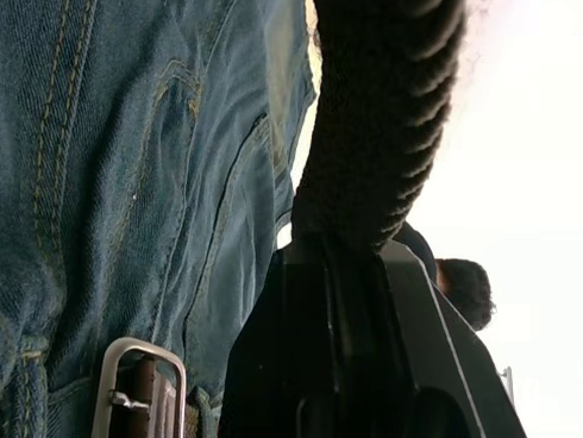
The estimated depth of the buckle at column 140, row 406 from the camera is 15 centimeters.
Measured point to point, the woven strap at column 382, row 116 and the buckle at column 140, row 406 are 13 centimeters apart.
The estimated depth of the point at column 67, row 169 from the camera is 13 centimeters.
